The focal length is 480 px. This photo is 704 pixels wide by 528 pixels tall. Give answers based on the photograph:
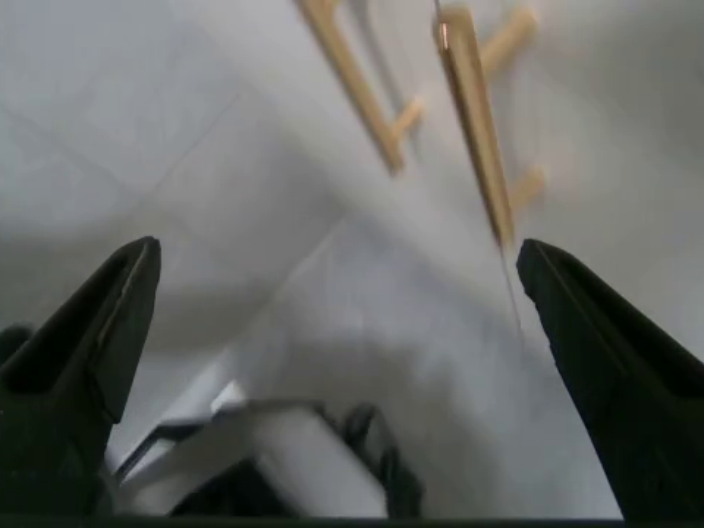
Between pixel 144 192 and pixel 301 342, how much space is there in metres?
0.435

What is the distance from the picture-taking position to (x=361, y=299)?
0.943 meters

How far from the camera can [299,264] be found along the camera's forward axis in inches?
39.67

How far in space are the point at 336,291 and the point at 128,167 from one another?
469mm

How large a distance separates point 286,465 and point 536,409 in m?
0.384

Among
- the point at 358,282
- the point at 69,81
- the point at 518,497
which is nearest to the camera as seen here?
the point at 69,81

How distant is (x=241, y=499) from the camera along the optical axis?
659 mm

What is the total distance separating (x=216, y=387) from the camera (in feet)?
3.365

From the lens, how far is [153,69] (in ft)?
1.943

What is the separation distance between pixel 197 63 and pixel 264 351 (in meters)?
0.589

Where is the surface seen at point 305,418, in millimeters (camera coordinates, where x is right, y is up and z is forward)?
(-66, -215, 667)

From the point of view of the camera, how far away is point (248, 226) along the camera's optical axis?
0.860 m

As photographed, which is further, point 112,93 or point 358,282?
point 358,282

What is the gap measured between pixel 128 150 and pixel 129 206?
0.091 meters

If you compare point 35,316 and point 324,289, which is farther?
point 324,289

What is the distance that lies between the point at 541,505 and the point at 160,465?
1.822 feet

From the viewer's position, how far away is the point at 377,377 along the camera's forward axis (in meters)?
0.873

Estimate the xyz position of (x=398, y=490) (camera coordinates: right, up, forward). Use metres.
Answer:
(0.055, -0.277, 0.595)

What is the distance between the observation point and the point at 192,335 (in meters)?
0.946

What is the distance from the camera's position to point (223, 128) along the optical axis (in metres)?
0.708

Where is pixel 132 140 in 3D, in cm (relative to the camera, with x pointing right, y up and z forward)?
(-30.0, 17.0, 63.1)

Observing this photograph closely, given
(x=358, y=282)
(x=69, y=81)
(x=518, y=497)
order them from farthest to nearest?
(x=358, y=282)
(x=518, y=497)
(x=69, y=81)
